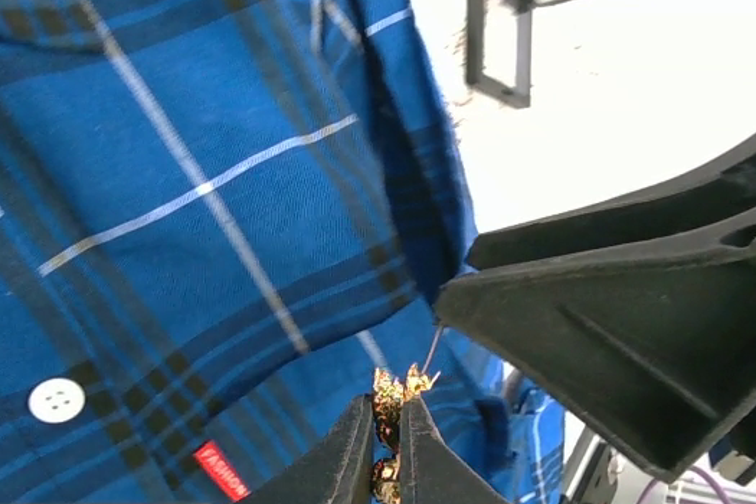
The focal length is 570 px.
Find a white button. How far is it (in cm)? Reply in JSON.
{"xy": [58, 401], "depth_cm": 15.2}
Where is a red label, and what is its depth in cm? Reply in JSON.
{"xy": [212, 460], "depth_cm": 19.6}
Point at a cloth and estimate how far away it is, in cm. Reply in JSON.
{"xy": [212, 215], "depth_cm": 18.0}
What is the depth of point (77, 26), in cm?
15.6
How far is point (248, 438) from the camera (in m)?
0.201
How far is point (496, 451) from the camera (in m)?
0.259
